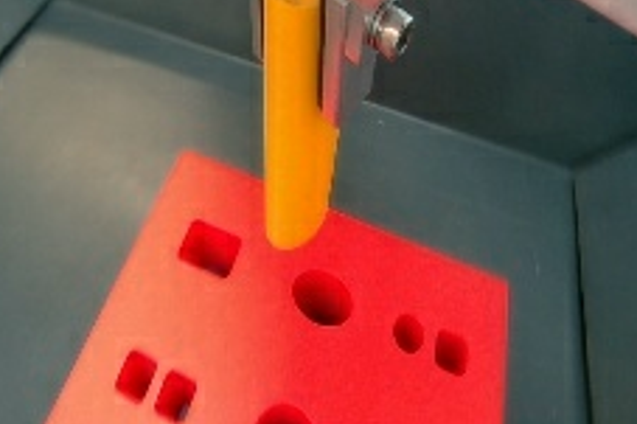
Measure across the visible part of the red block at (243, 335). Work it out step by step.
Physical size ~ 24.3 cm
Opposite edges: (91, 335), (506, 335)
Apparent size = 506 - 91 = 415 px
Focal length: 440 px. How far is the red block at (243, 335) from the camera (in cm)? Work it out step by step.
Depth = focal length * physical size / apparent size = 440 * 24.3 / 415 = 25.8 cm
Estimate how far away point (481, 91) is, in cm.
37.3
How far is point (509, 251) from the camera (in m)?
0.341
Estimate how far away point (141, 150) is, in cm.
37.9
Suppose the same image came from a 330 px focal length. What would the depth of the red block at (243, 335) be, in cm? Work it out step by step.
Depth = focal length * physical size / apparent size = 330 * 24.3 / 415 = 19.3 cm
